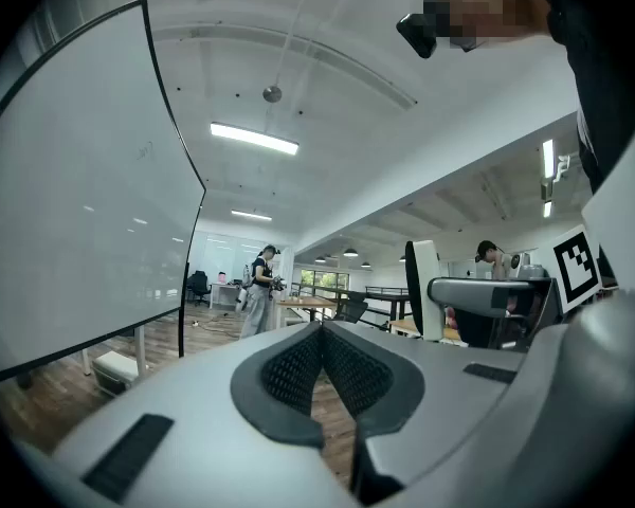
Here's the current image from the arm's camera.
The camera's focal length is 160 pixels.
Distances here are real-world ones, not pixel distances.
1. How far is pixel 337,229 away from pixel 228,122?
Around 293 centimetres, point to point.
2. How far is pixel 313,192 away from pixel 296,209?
Around 128 centimetres, point to point.
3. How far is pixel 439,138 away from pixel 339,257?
Around 523 centimetres, point to point.
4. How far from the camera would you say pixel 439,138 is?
125 centimetres, roughly.
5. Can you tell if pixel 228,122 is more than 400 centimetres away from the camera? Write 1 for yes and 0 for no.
0
